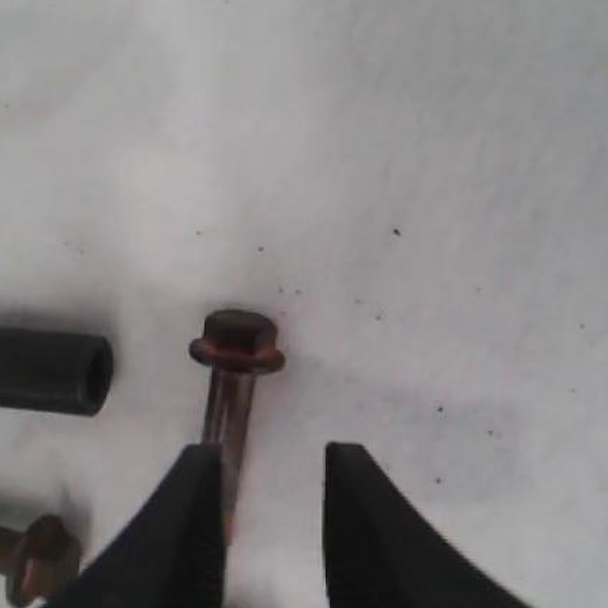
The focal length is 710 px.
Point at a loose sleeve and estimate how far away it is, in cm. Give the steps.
Location: (23, 368)
Endpoints: (19, 408), (27, 328)
Span in pixels = √((27 − 19)² + (408 − 328)²) = 80 px
Actual span ≈ 1.8 cm
Distance from the camera = focal length × actual span / span in pixels = 710 × 1.8 / 80 = 16.0 cm
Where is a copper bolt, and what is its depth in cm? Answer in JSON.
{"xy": [237, 370], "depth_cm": 15.2}
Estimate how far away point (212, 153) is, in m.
0.158
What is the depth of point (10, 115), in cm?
16.3
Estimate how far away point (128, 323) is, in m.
0.165
